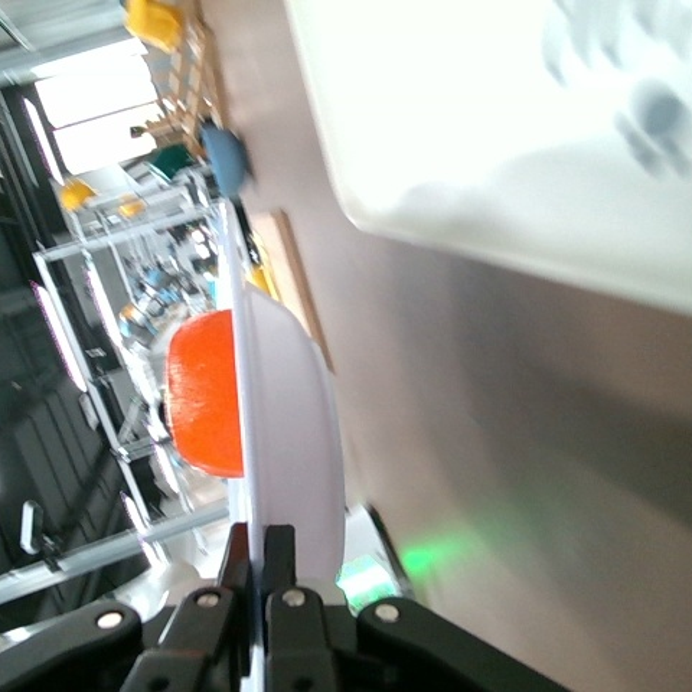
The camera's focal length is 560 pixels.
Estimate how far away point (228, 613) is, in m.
0.112
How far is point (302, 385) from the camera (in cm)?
16.8
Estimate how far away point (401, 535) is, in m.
0.691
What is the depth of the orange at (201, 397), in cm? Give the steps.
Real size ≈ 6.3 cm
Edges: (196, 316), (207, 474)
Apparent size = √((207 − 196)² + (474 − 316)²) = 158 px
Distance from the camera = focal length × real size ÷ apparent size = 560 × 6.3 ÷ 158 = 22.3 cm
